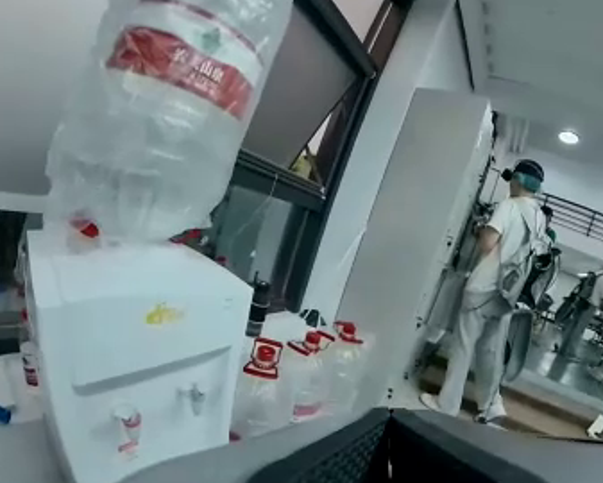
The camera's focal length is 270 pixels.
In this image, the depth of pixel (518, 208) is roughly 4 feet.
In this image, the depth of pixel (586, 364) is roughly 7 feet.
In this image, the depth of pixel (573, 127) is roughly 6 feet.
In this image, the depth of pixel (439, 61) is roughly 5 feet.
